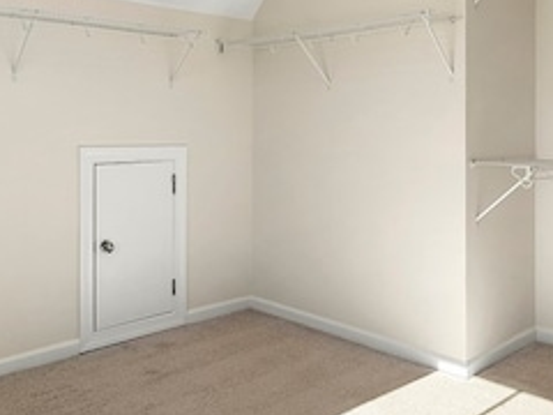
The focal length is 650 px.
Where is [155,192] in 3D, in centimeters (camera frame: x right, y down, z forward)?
(-71, -10, 387)

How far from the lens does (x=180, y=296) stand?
13.4 feet

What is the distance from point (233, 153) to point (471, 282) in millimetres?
1775

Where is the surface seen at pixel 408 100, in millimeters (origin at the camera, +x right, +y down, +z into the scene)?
(700, -573, 3364)

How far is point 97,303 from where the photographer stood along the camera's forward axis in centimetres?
369

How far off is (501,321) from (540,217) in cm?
65

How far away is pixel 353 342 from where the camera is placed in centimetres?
377

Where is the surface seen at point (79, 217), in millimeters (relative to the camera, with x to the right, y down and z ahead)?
(-1066, 42, 3559)

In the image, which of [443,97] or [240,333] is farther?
[240,333]

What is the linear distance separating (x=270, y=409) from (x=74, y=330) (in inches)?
49.8

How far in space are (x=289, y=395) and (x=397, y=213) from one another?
1.09 meters

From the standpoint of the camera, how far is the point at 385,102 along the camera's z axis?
3.48m

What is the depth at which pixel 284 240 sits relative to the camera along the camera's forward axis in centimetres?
418

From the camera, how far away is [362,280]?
12.2 feet

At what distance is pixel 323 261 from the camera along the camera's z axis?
12.9 feet

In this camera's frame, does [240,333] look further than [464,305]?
Yes

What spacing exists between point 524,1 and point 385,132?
1062mm

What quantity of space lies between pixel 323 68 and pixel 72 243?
5.70 ft

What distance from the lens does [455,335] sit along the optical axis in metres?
3.27

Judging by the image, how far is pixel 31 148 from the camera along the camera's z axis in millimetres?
3325
